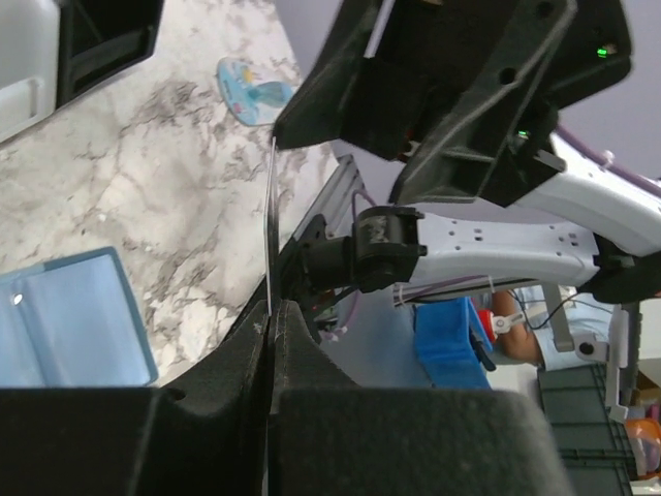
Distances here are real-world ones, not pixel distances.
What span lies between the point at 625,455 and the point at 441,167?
263.6 cm

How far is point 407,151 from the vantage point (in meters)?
0.27

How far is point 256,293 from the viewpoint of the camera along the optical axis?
0.47 metres

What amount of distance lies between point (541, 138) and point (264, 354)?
0.31m

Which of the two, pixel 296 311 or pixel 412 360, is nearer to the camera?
pixel 296 311

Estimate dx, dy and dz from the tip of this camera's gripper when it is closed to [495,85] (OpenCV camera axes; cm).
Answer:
(9.3, -9.4, 6.1)

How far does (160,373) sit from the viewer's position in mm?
332

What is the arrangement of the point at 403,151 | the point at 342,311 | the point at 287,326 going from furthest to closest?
the point at 342,311 > the point at 403,151 > the point at 287,326

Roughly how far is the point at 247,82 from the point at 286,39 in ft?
0.62

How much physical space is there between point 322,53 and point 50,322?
0.725 ft

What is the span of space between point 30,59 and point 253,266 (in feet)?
0.95

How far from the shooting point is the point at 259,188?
0.52 metres

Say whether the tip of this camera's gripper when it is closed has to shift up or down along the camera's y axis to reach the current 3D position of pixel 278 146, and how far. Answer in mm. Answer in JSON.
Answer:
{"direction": "up", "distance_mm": 69}

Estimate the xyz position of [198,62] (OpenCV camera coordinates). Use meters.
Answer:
(-0.139, -0.195, 0.461)

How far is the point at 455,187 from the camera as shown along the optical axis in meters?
0.24

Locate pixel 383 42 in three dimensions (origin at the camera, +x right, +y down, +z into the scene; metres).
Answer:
(0.029, -0.115, 0.255)

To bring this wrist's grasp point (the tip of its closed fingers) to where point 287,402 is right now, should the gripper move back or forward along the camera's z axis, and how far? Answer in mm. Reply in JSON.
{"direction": "back", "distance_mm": 115}

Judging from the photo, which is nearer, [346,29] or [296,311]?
[296,311]

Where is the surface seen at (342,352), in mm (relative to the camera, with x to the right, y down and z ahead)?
(15, 147, 630)

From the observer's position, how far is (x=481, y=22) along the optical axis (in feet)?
0.76

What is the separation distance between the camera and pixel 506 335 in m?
1.53

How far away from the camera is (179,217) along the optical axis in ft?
1.27

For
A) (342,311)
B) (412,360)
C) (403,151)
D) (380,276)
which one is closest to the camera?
(403,151)

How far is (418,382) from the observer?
3.068 feet

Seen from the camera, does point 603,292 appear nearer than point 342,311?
Yes

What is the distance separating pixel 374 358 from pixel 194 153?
46.3cm

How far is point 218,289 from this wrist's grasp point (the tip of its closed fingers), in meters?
0.28
